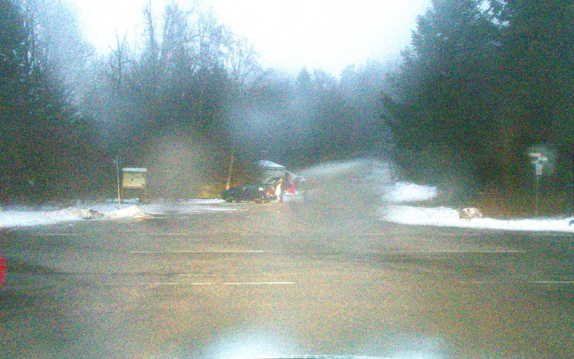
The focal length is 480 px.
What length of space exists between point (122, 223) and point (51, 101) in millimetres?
11744

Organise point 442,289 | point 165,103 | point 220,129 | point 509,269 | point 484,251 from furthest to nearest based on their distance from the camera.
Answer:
point 220,129 → point 165,103 → point 484,251 → point 509,269 → point 442,289

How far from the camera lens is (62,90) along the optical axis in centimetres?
2295

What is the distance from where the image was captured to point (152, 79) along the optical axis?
3142 cm

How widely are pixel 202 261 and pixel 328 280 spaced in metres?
2.81

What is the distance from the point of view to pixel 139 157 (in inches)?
1311

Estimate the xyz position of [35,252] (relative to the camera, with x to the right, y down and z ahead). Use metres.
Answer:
(-3.05, 0.86, 5.74)

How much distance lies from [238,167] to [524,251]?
32953mm

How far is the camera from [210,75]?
36673 millimetres

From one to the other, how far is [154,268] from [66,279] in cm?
152

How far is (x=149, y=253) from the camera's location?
402 inches

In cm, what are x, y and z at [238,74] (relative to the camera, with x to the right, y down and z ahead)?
(-447, -812, 4020)

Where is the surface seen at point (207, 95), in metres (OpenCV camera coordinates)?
(-5.89, -5.38, 33.55)

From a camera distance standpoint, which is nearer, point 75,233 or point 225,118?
point 75,233

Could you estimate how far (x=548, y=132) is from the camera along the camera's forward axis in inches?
1244

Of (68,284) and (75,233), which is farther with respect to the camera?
(75,233)

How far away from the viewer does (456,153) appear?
3798 centimetres

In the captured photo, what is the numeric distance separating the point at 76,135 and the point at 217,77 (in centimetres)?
1269

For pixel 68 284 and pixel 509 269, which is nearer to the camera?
pixel 68 284

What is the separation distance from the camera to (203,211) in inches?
1074

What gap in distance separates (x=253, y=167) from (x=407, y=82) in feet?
47.9

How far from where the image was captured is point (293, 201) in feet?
120

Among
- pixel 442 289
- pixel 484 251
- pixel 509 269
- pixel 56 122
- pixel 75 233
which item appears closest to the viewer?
pixel 442 289
